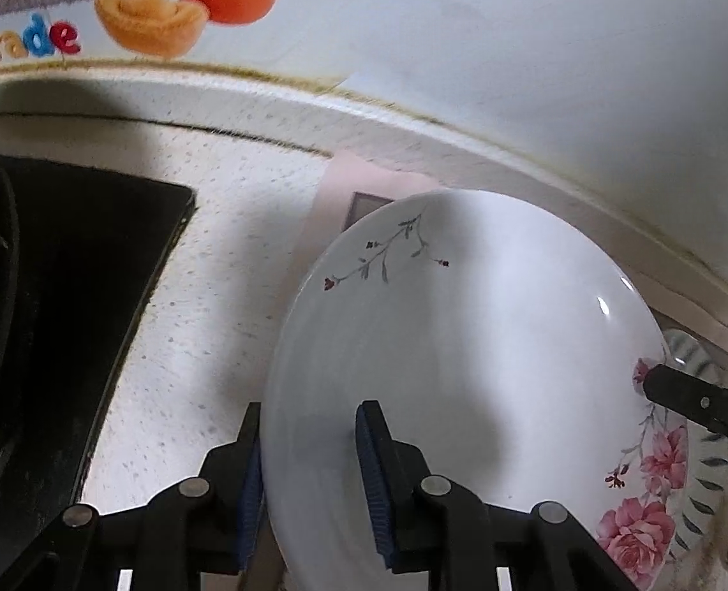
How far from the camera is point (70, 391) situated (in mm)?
155

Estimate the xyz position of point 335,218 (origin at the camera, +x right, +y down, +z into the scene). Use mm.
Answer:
(-17, -47, 235)

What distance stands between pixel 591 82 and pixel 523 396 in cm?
18.1

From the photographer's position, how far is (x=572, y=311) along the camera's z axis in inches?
6.26

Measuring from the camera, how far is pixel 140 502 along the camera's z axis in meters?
0.147

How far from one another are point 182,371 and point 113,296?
6.0cm

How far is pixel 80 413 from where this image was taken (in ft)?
0.503

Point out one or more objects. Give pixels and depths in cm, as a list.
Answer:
- black stove [85, 291]: 17.8 cm

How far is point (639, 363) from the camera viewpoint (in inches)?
6.00

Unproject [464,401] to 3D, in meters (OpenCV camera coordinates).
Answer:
(0.038, 0.039, 0.138)

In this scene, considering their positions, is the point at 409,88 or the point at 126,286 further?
the point at 409,88

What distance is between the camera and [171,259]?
20.2 centimetres

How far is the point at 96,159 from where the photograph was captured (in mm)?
217

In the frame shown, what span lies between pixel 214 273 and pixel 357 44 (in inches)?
6.17

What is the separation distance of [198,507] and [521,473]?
0.120 m

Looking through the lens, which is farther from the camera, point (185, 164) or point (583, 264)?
point (185, 164)

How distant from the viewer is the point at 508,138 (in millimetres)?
232
